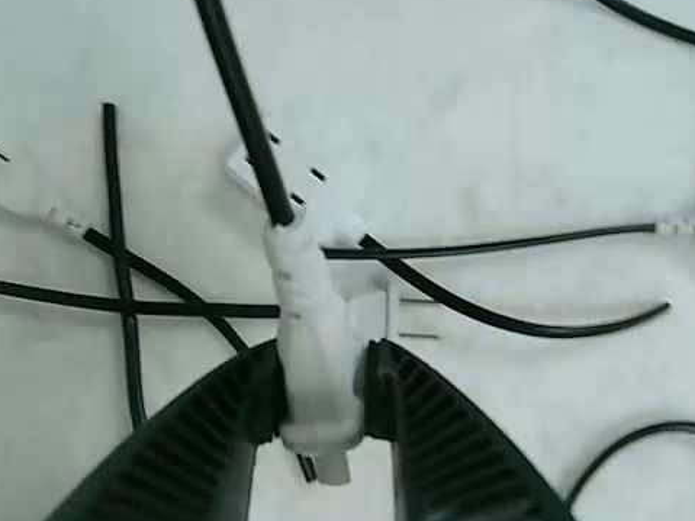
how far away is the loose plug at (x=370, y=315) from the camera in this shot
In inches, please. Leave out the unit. 10
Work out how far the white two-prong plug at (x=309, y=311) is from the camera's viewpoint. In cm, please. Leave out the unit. 12
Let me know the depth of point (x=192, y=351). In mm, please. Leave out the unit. 242
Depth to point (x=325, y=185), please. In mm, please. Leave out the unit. 260
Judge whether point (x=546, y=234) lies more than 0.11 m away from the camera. yes
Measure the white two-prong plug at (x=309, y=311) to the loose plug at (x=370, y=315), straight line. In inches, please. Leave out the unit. 5
